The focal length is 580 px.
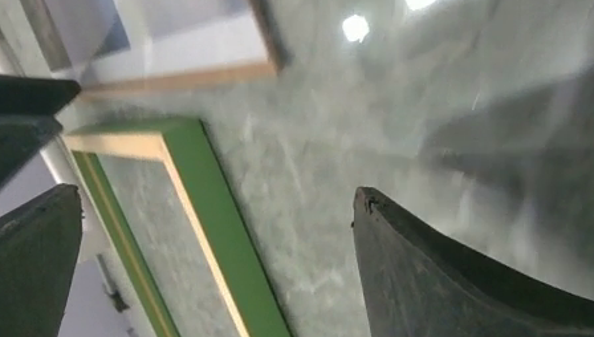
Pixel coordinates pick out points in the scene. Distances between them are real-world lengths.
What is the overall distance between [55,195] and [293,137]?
0.09m

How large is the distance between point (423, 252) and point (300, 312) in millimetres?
184

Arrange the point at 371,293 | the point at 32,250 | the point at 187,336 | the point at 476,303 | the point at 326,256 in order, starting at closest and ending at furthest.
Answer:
the point at 476,303 → the point at 32,250 → the point at 371,293 → the point at 326,256 → the point at 187,336

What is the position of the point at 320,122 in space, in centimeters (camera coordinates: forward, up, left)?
(18.3, 1.5, -0.7)

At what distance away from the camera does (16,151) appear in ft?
1.22

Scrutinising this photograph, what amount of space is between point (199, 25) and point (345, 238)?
9.5 cm

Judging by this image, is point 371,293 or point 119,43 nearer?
point 371,293

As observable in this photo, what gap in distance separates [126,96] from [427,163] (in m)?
0.24

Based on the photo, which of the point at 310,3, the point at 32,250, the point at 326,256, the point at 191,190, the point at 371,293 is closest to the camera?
the point at 32,250

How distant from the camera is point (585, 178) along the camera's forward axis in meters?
0.12

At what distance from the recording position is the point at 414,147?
153 mm

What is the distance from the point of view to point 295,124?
19.7 centimetres

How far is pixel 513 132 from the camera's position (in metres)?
0.12

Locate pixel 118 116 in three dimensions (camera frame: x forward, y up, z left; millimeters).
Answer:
(394, 37, 126)

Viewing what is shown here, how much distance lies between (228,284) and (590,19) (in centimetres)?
21.3

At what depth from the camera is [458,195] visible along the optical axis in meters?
0.15

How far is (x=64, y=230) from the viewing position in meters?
0.13

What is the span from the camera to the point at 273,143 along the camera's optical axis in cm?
21.8

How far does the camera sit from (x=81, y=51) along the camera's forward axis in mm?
386

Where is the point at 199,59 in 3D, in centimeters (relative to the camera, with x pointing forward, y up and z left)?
(22.7, 4.4, 3.9)

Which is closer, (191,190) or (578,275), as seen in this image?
(578,275)

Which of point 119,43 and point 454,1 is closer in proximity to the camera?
point 454,1

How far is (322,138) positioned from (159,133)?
10.5cm
